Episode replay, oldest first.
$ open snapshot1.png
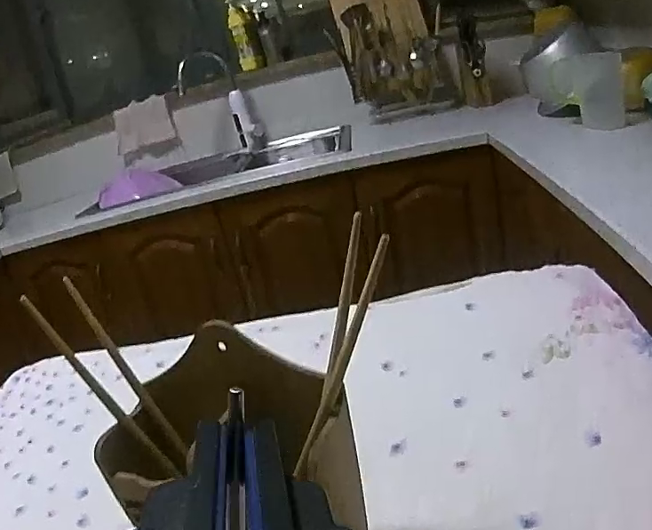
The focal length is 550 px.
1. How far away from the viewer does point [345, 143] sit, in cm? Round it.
148 cm
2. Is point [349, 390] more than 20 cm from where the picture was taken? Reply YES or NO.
YES
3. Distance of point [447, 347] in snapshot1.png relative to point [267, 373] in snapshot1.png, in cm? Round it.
29 cm
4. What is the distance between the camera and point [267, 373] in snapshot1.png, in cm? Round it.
32 cm
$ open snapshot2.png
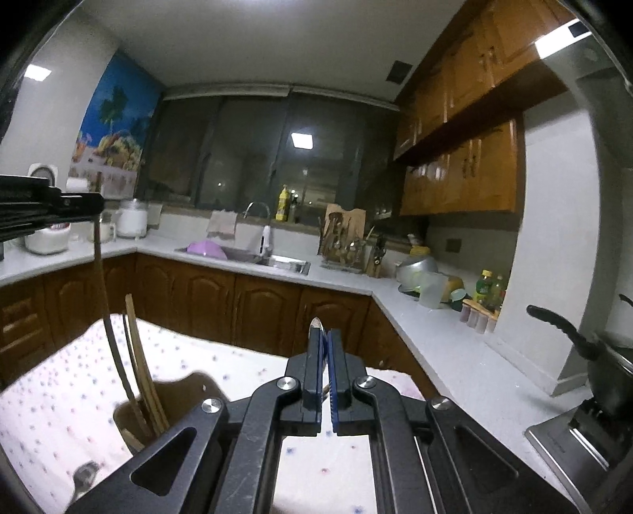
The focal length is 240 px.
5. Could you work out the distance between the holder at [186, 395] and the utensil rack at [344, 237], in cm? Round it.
145 cm
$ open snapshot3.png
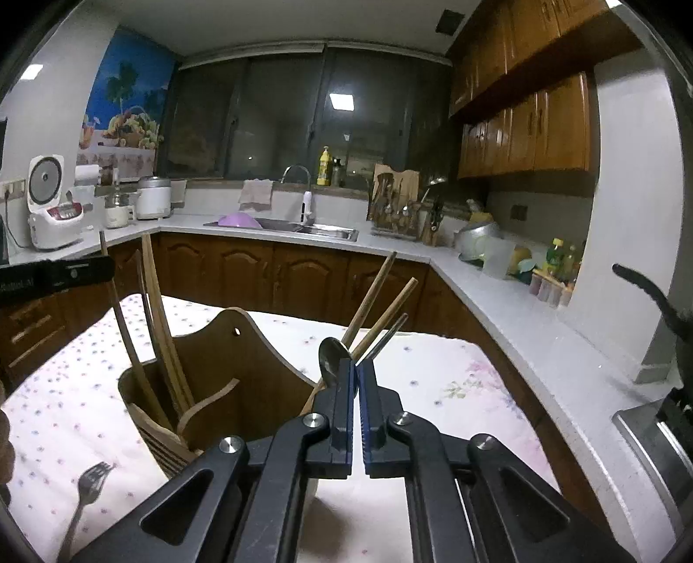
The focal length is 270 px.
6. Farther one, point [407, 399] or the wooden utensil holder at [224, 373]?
Point [407, 399]
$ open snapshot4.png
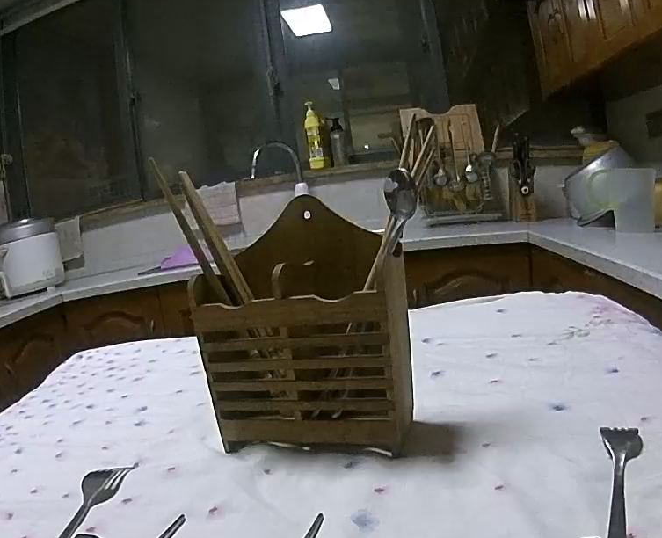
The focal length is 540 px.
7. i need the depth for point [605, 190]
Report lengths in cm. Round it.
129 cm
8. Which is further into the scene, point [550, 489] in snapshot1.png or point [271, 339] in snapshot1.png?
Point [271, 339] in snapshot1.png
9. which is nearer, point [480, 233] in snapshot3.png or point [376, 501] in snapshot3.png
Point [376, 501] in snapshot3.png
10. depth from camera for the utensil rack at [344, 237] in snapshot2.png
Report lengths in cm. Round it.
157 cm
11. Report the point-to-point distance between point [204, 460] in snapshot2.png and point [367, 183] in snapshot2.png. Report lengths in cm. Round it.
198 cm
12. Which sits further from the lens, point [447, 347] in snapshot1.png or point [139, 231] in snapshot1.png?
Point [139, 231] in snapshot1.png
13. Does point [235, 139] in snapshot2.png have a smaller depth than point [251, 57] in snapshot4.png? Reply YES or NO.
YES
